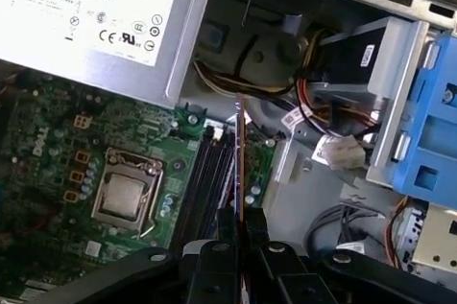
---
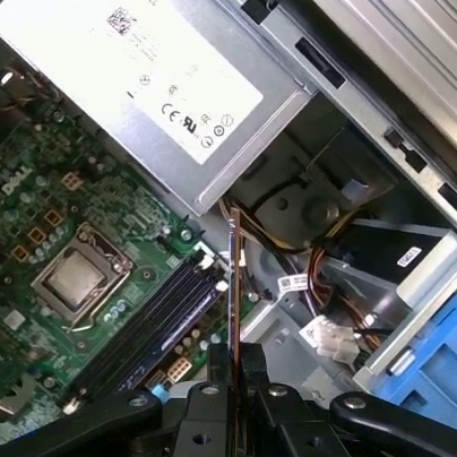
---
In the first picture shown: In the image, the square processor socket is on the left.
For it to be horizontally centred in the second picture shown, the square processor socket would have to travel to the right.
